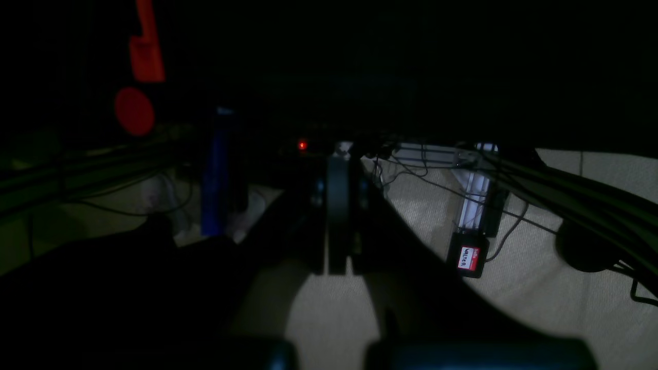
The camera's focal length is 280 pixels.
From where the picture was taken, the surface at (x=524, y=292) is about 977 millimeters away.
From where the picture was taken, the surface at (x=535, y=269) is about 953 millimeters away.
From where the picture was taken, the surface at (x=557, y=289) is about 956 millimeters away.
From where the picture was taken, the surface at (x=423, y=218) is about 927 millimeters away.
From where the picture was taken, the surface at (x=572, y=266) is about 906 millimeters away.
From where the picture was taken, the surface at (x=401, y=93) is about 137 millimeters away.
